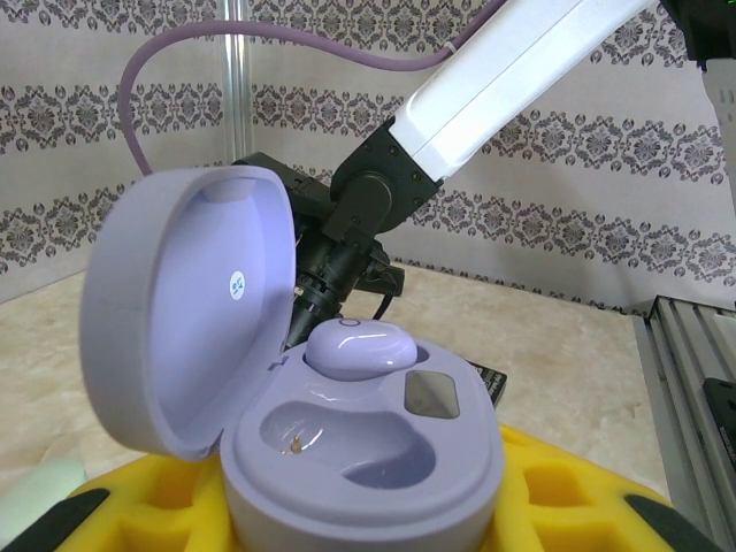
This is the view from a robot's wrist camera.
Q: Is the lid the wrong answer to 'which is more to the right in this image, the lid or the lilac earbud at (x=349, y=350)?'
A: yes
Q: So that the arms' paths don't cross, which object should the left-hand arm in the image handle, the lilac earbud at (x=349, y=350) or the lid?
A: the lid
